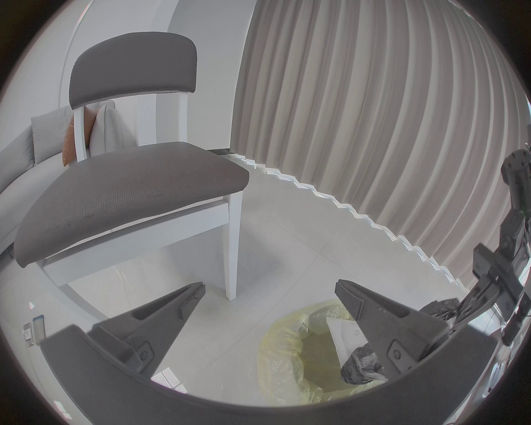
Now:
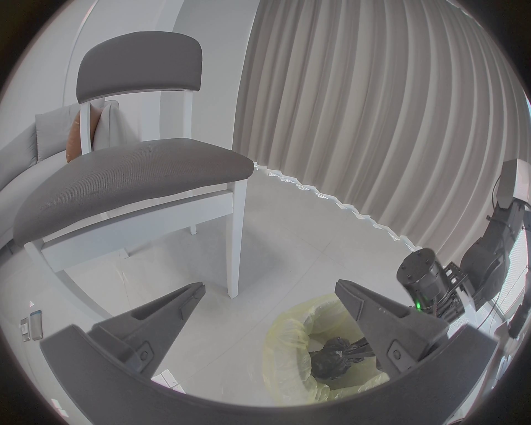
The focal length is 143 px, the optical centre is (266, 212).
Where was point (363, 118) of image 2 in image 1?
[363, 116]
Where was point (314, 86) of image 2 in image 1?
[313, 84]
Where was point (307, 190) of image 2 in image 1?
[304, 189]
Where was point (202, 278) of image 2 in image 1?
[202, 279]
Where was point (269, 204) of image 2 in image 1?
[267, 203]
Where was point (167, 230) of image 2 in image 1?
[165, 242]
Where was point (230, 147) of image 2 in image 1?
[227, 144]
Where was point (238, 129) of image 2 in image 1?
[236, 126]
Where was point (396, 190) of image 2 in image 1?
[394, 190]
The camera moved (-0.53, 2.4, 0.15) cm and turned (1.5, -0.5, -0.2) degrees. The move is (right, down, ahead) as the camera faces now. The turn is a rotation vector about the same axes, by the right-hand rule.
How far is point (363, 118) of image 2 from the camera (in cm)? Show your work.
In image 1: (363, 116)
Lens distortion: too large to triangulate
Estimated depth ≈ 88.8 cm
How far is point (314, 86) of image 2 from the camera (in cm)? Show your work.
In image 1: (313, 84)
Lens distortion: too large to triangulate
Estimated depth ≈ 103.3 cm
